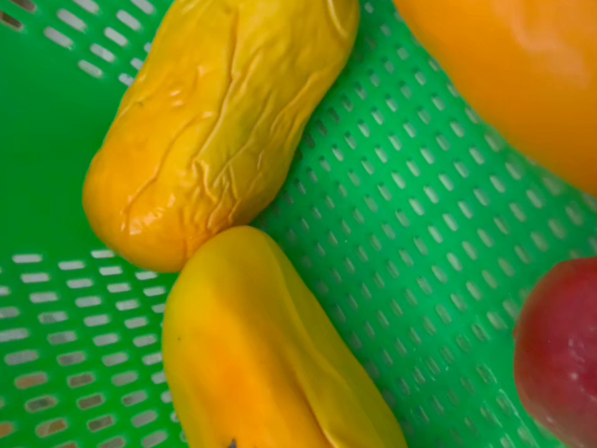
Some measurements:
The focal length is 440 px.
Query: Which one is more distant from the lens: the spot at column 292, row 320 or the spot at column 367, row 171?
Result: the spot at column 367, row 171
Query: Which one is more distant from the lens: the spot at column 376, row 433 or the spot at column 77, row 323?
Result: the spot at column 77, row 323
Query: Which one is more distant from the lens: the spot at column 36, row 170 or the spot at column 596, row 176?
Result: the spot at column 36, row 170
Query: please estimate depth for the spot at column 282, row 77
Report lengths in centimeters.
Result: 15 cm
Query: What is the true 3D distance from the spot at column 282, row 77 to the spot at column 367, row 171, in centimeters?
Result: 4 cm
